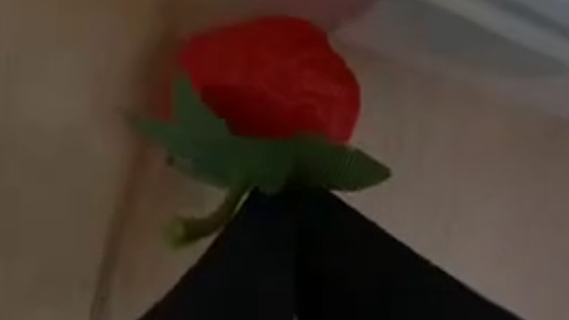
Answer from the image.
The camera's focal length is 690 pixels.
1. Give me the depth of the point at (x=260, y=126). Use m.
~0.112 m
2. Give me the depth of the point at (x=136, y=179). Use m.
~0.131 m
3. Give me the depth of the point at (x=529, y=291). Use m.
~0.189 m
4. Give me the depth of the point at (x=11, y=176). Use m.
~0.119 m
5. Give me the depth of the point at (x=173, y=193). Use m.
~0.135 m
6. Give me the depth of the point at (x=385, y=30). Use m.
~0.142 m
